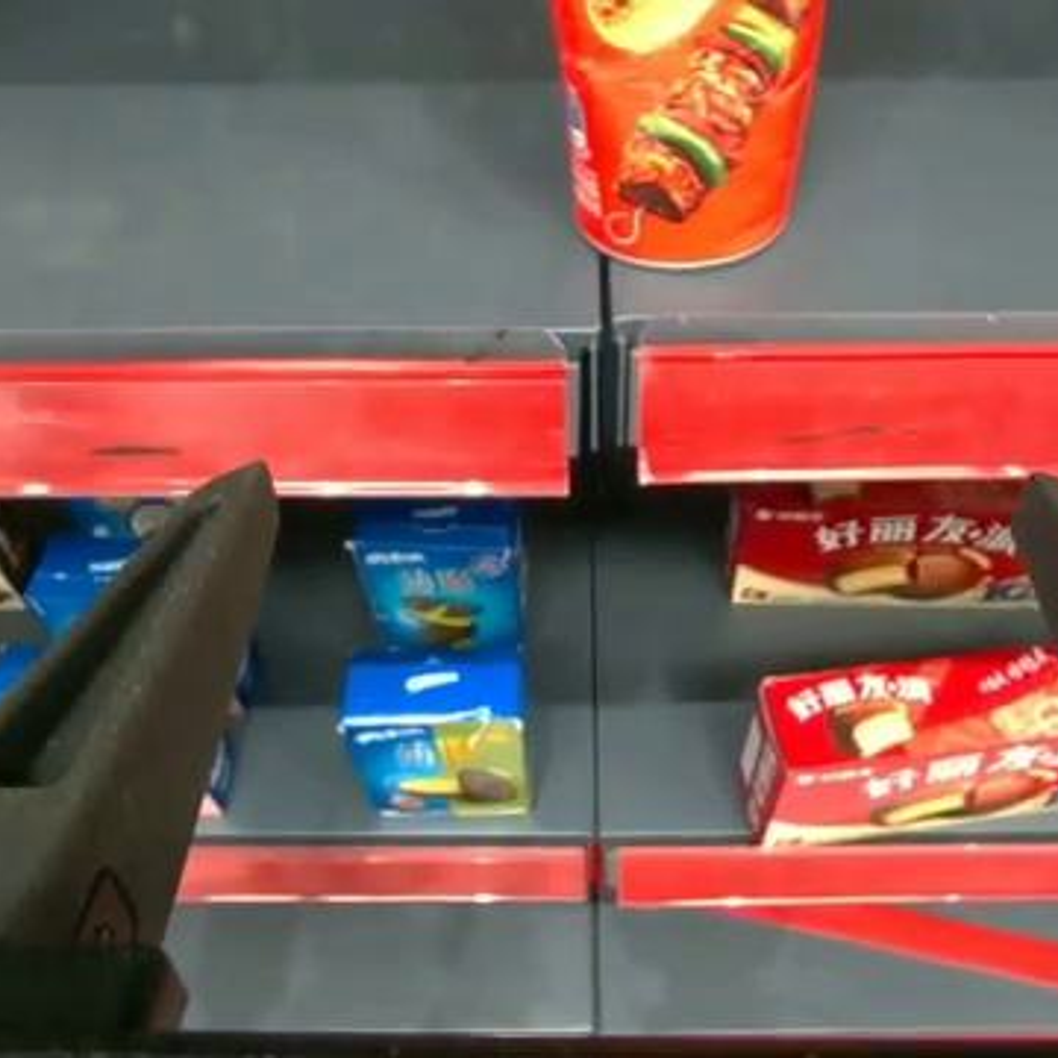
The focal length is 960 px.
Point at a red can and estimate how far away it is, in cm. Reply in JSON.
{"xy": [689, 72], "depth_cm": 26.2}
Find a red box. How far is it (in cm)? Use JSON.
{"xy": [944, 739], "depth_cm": 53.5}
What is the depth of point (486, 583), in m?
0.62
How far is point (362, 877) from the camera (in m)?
0.61
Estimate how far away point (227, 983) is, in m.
0.83
